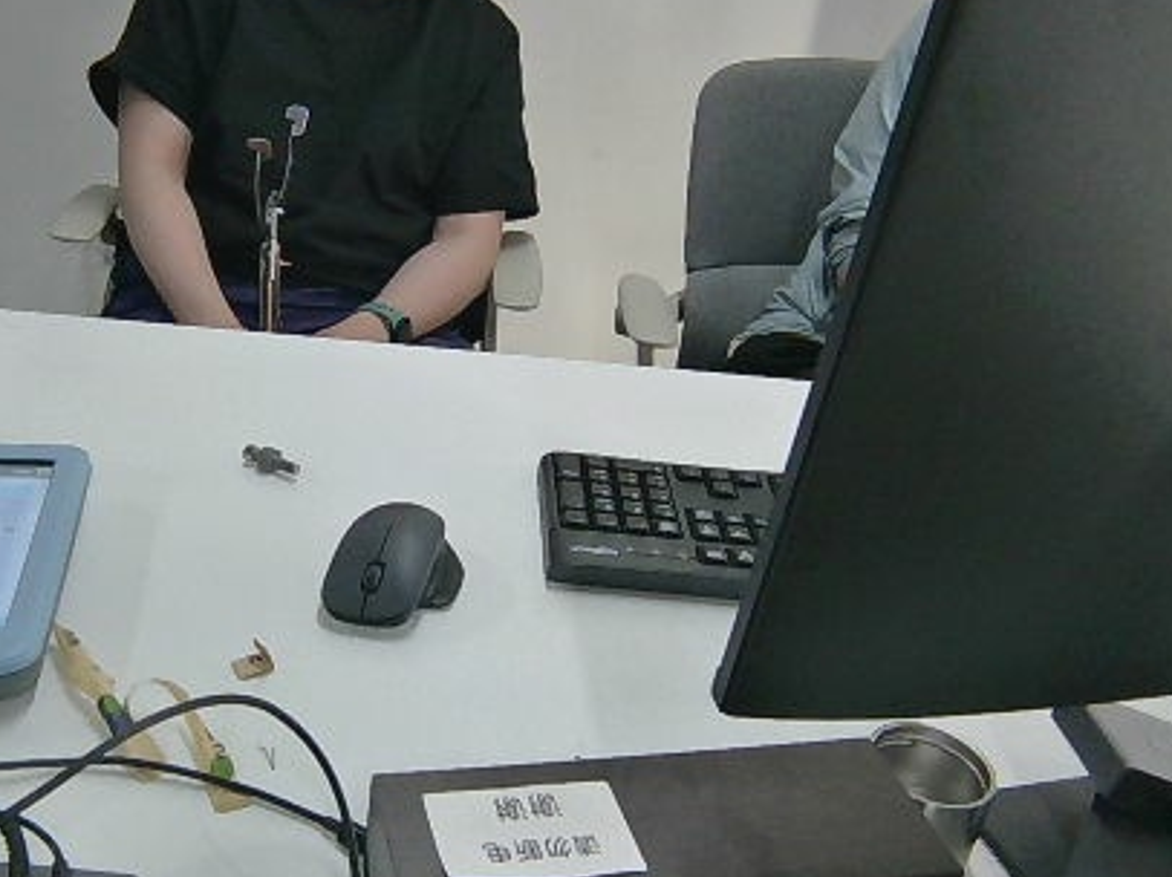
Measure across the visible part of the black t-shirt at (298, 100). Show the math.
Actual span ~ 35.9 cm
Endpoints: (192, 153), (492, 5)
Apparent span = sqrt((492 - 192)**2 + (153 - 5)**2) = 335 px
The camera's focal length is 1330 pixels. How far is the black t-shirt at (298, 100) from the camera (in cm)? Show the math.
Distance from the camera = focal length * actual span / apparent span = 1330 * 35.9 / 335 = 142.5 cm
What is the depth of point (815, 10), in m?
2.141
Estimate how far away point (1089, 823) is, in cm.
59.4
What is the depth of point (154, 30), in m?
1.389
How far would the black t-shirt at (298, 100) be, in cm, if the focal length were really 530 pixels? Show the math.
Distance from the camera = focal length * actual span / apparent span = 530 * 35.9 / 335 = 56.8 cm
